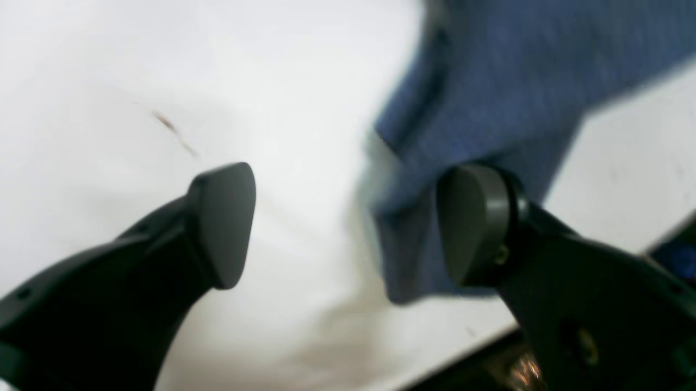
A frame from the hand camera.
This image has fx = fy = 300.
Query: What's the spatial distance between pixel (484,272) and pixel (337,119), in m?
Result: Going straight from pixel (484,272) to pixel (337,119) covers 0.092 m.
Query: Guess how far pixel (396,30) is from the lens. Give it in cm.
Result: From the lens, pixel (396,30) is about 12.1 cm away.
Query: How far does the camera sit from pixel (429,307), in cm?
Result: The depth of pixel (429,307) is 16.0 cm.
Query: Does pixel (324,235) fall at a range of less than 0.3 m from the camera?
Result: yes
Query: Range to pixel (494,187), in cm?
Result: The estimated depth of pixel (494,187) from the camera is 7.3 cm.
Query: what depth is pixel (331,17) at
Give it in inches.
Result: From the lens, pixel (331,17) is about 4.9 in away.
